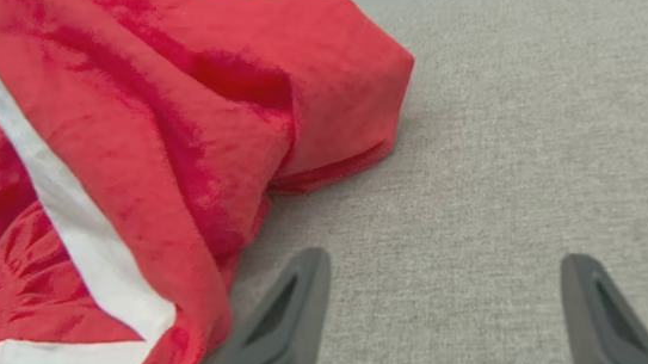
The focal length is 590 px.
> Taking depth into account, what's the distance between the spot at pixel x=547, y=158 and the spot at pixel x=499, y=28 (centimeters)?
~11.8 cm
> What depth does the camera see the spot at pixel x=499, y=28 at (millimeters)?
Close to 290 mm.
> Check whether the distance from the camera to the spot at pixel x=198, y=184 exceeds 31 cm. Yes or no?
no
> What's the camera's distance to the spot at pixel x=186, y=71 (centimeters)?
Depth: 19.6 cm.
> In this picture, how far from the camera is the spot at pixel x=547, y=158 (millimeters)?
Close to 194 mm.
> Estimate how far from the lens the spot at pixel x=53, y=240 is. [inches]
Its depth is about 8.6 in.
